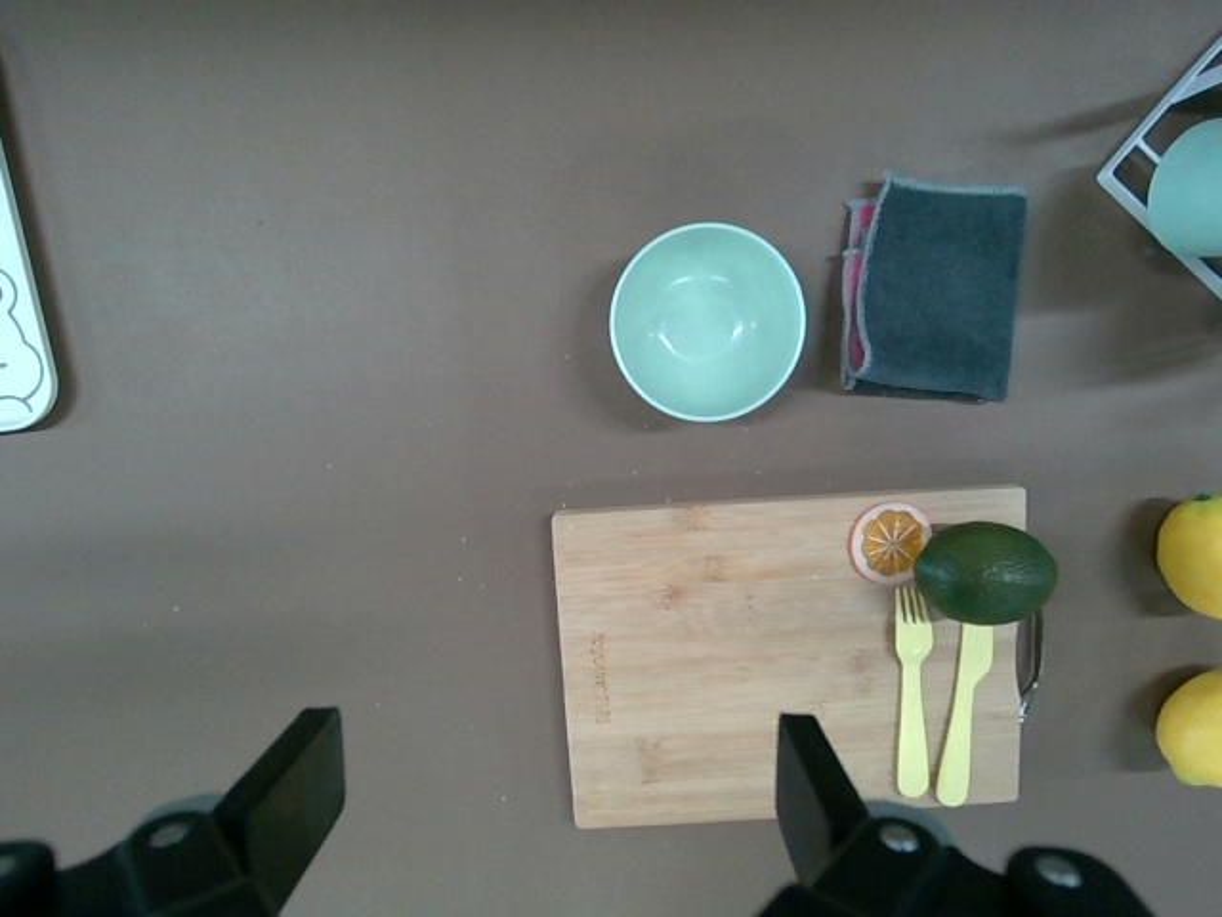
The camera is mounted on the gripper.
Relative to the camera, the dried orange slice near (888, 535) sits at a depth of 505 millimeters.
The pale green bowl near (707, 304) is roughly 119 millimeters across.
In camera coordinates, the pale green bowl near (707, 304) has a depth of 489 millimeters.
